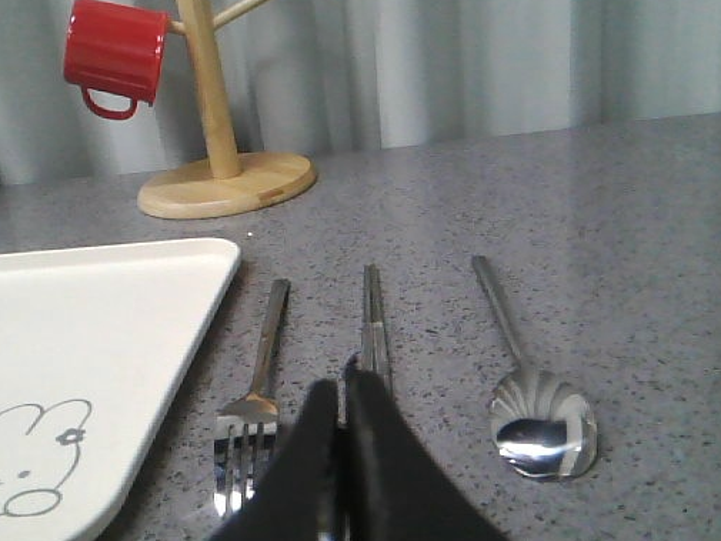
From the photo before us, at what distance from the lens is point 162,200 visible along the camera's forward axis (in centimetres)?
54.8

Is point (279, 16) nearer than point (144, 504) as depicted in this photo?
No

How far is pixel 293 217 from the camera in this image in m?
0.512

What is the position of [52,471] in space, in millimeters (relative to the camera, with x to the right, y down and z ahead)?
(-118, 77, 271)

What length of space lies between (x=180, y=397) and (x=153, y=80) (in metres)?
0.287

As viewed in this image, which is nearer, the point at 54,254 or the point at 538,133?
the point at 54,254

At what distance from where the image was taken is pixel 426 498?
0.258ft

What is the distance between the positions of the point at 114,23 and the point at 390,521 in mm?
499

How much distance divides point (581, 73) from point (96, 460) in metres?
0.536

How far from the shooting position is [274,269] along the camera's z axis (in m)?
0.429

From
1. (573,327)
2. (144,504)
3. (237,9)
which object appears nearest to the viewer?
(144,504)

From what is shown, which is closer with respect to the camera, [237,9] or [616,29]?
[237,9]

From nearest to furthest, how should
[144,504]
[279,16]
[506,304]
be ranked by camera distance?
[144,504] < [506,304] < [279,16]

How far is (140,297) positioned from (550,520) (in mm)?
267

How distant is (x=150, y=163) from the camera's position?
0.681 m

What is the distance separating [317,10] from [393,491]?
0.606m

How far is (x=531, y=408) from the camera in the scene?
267 millimetres

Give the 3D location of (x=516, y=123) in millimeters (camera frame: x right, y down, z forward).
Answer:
(146, -138, 661)

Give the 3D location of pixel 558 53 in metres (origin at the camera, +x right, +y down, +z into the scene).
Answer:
(0.177, -0.194, 0.630)

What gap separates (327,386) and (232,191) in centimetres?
45.6

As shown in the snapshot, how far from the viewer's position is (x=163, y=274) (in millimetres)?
435

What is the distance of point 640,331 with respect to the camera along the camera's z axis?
0.323 m

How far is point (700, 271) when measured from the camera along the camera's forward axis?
1.214 feet
